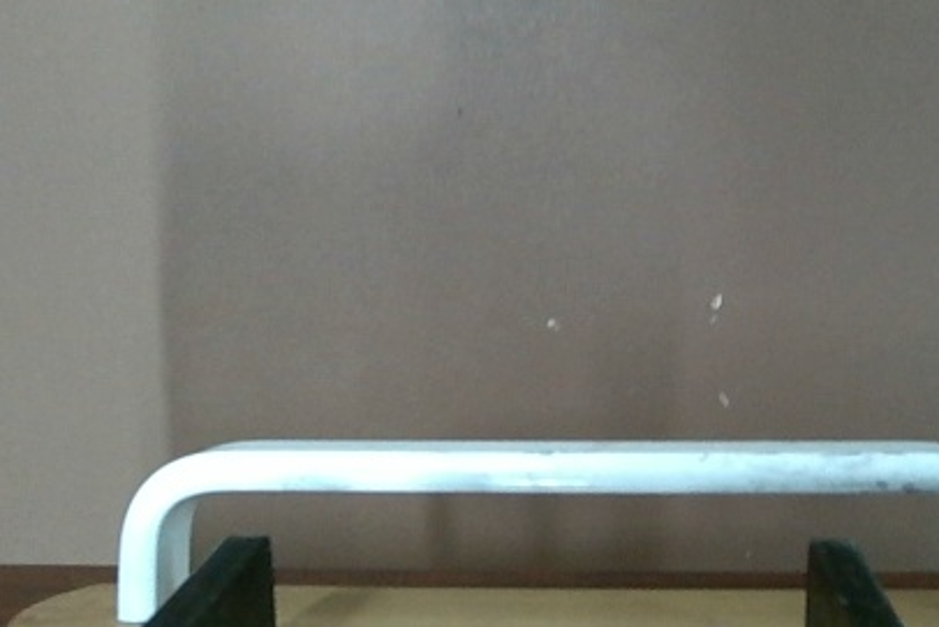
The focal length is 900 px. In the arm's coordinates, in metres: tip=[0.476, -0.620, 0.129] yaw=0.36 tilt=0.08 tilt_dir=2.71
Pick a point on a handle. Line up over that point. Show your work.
Handle: at (246, 466)
Going straight down, the gripper lands at: (591, 422)
Gap right in the image ≈ -0.057 m
Gap up in the image ≈ 0.021 m (as if seen from straight overhead; perspective puts the point's pixel below the landing spot)
Image right, in the arm's axes = (cos(yaw), sin(yaw)) = (cos(0.36), sin(0.36)) = (0.936, 0.352)
Image up, in the arm's axes = (-sin(yaw), cos(yaw)) = (-0.352, 0.936)
Move = gap right × image right + gap up × image up = -0.057 × (0.936, 0.352) + 0.021 × (-0.352, 0.936) = (-0.061, 0.000) m
Target = tip + move = (0.476, -0.620) + (-0.061, 0.000) = (0.415, -0.620) m
Length of the move = √((-0.061)² + 0.000²) = 0.061 m
Lined up before moving (within 0.02 m)? 0.061 ≥ 0.02, so no
